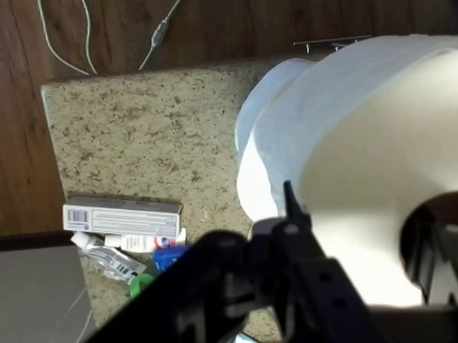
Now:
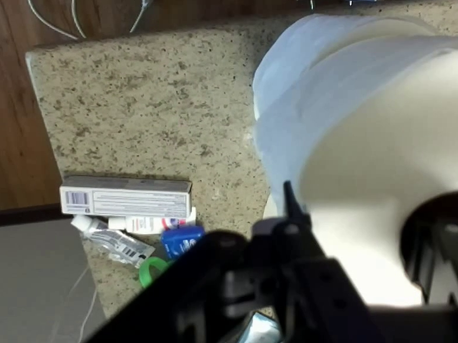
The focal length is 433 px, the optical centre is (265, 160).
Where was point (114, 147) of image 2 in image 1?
[114, 171]
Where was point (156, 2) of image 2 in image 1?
[164, 42]
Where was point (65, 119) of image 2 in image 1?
[72, 144]
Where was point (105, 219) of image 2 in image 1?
[102, 237]
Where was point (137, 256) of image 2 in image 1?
[130, 273]
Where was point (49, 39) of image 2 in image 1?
[62, 74]
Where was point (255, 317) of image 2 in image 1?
[239, 336]
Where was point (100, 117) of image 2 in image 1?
[103, 144]
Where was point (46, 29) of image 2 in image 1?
[61, 65]
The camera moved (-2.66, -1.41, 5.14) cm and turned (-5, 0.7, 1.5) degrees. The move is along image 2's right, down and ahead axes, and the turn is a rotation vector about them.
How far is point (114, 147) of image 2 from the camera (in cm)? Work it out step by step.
Match in image 1: (114, 171)
Lens distortion: small
Without the rotation = (114, 171) rotated by (5, -0.7, -1.5) degrees = (108, 137)
Parallax in y = 137 - 147 = -10 px
Pixels from centre = 137 - 160 = -23 px
Depth = (focal length * move down - pixels from centre * move ahead) / parallax = (433 * (-1.41) - (-23) * 5.14) / (-10) = (-610.53 - (-118.22)) / (-10) = -492.31 / (-10) = 49.2 cm
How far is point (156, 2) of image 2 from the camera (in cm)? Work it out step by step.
Match in image 1: (164, 42)
Lens distortion: small
Without the rotation = (164, 42) rotated by (5, -0.7, -1.5) degrees = (152, 3)
Parallax in x = 152 - 156 = -4 px, too small to triangulate
Depth by eye ≈ 127.1 cm
